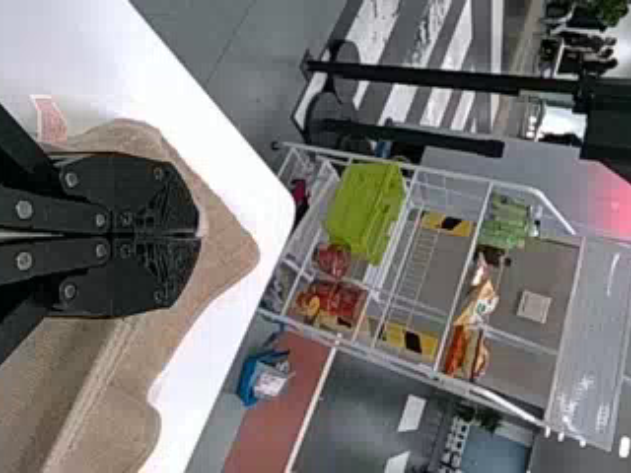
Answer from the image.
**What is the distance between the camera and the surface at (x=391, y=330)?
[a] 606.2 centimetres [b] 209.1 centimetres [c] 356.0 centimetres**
b

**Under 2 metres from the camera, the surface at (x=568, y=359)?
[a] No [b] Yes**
b

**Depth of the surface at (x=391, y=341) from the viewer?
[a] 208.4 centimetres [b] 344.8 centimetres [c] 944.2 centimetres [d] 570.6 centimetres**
a

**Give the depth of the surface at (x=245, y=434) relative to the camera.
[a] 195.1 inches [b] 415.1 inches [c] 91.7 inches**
c

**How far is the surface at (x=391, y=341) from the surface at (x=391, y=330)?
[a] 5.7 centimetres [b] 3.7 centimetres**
a

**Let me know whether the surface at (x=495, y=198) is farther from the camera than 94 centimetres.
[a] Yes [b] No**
a

